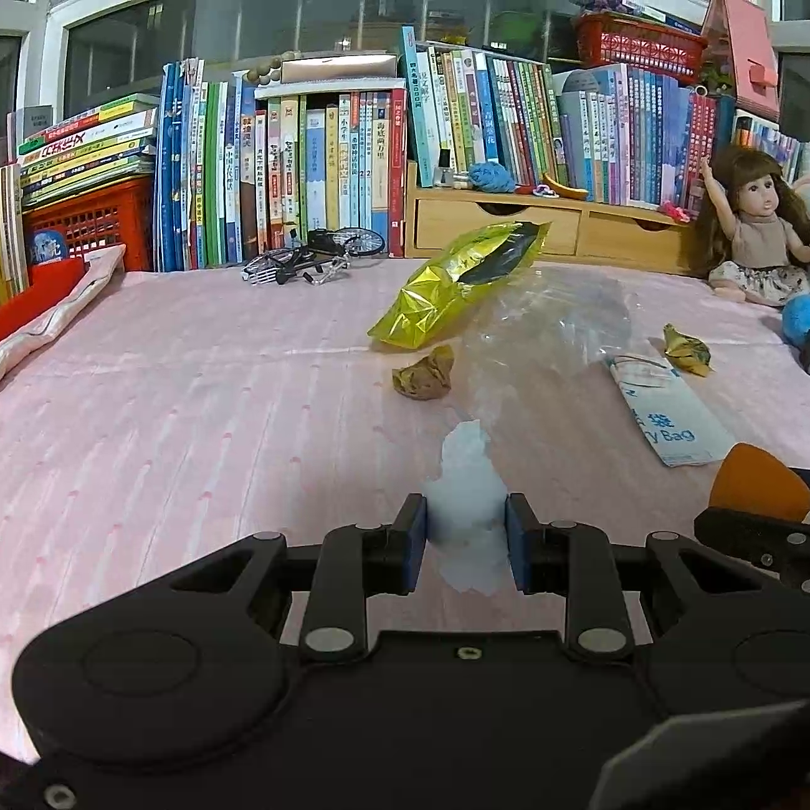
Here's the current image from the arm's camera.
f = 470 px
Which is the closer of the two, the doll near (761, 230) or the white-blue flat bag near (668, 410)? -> I'd say the white-blue flat bag.
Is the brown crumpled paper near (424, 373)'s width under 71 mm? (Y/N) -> Y
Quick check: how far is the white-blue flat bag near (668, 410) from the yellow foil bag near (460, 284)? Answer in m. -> Best guess: 0.168 m.
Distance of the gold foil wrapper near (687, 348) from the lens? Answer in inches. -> 14.3 in from the camera.
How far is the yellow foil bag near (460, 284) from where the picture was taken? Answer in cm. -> About 31.2 cm.
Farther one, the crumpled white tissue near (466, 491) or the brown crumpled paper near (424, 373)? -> I think the brown crumpled paper.
